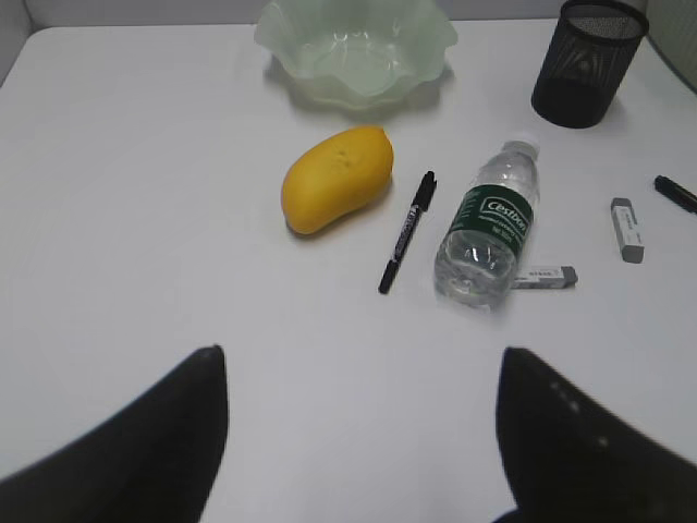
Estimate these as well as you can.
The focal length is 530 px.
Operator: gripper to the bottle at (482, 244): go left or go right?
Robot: Right
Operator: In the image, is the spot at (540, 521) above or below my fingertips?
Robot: Below
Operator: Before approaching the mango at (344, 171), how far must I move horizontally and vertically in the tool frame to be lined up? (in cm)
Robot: Left 0.8 cm; down 3.0 cm
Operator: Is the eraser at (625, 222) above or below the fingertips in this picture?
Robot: Above
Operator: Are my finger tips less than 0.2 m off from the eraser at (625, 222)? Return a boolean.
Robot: False
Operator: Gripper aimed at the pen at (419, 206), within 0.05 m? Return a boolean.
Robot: False
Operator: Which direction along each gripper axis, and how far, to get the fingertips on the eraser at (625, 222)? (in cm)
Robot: Right 23.3 cm; down 7.9 cm; forward 34.0 cm
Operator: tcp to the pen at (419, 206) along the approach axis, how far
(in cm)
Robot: Approx. 35.0 cm
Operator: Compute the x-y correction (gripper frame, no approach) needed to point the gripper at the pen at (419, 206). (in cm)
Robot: Right 5.8 cm; down 6.7 cm
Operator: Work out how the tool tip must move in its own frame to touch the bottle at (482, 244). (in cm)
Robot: Right 9.3 cm; down 6.9 cm; forward 26.2 cm
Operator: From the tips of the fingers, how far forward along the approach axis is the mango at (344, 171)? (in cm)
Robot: Approx. 32.4 cm
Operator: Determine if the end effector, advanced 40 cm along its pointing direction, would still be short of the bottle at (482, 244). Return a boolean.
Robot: False
